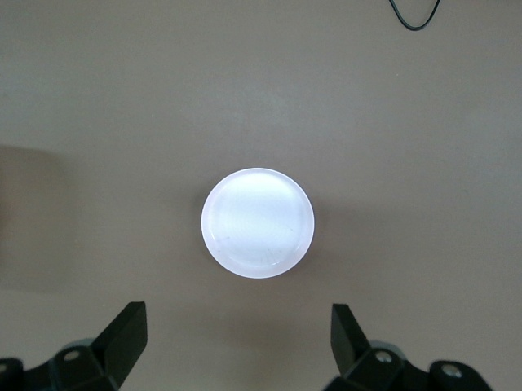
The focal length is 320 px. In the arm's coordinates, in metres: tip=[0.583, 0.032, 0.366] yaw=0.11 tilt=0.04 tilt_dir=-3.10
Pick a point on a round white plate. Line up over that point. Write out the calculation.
Round white plate: pixel (258, 221)
Going straight down, the gripper lands at: (264, 208)
Gap right in the image: about -0.010 m
Gap up in the image: about -0.024 m
Image right, in the arm's axes = (cos(yaw), sin(yaw)) = (cos(0.11), sin(0.11)) = (0.994, 0.110)
Image up, in the arm's axes = (-sin(yaw), cos(yaw)) = (-0.110, 0.994)
Move = gap right * image right + gap up * image up = -0.010 * (0.994, 0.110) + (-0.024) * (-0.110, 0.994) = (-0.007, -0.025) m
Target = tip + move = (0.583, 0.032) + (-0.007, -0.025) = (0.576, 0.007) m
Length of the move = sqrt((-0.007)^2 + (-0.025)^2) = 0.026 m
Lined up before the move (within 0.02 m)? 0.026 >= 0.02, so no
